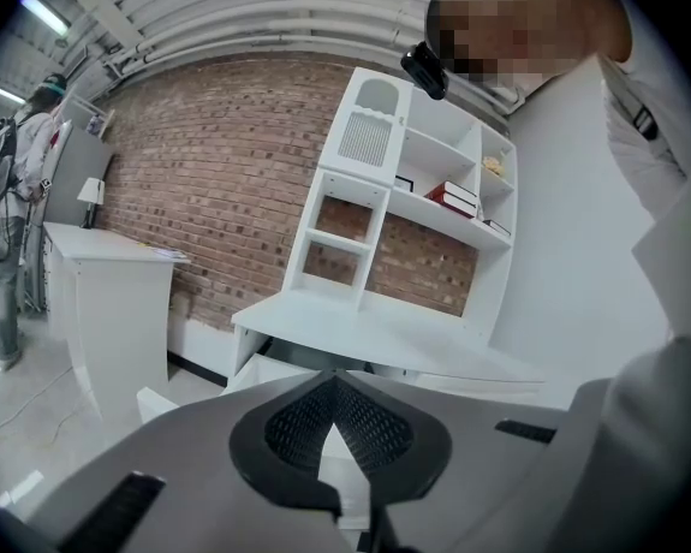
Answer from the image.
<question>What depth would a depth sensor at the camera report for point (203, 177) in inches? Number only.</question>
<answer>34.1</answer>
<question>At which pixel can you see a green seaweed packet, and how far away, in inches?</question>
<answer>No green seaweed packet in view</answer>
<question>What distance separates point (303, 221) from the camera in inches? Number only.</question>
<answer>25.3</answer>
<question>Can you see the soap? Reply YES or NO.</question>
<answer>NO</answer>
